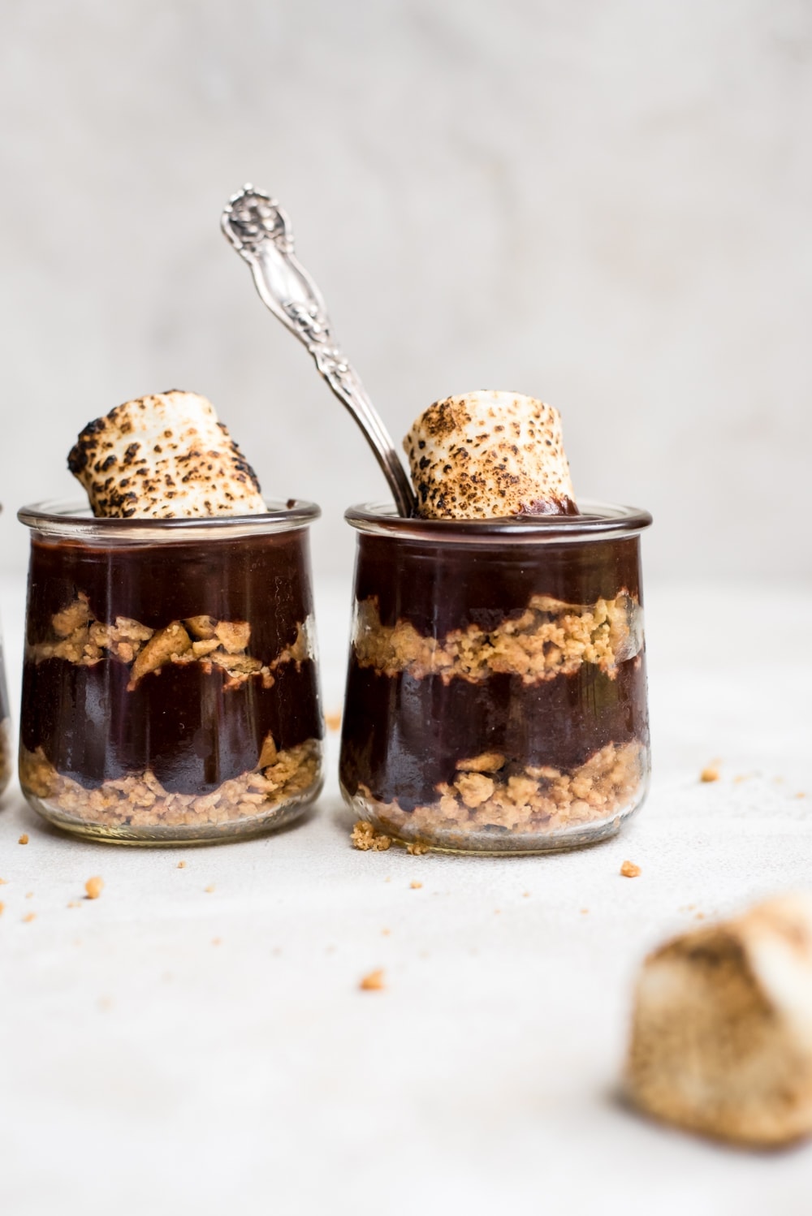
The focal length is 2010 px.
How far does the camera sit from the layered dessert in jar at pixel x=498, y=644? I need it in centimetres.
Around 45.2 cm.
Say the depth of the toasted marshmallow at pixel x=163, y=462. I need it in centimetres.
Its depth is about 46.9 cm.
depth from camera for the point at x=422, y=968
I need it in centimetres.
It's roughly 41.0 cm from the lens.
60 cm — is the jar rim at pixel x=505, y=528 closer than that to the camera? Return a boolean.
true
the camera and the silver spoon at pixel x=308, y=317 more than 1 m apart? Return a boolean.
false
